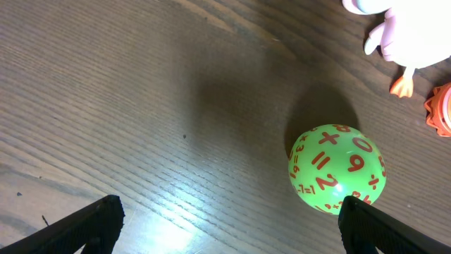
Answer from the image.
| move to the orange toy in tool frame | Right by 182 mm; up by 3 mm; forward by 114 mm |
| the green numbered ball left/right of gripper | Right |
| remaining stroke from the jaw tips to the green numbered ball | 49 mm |
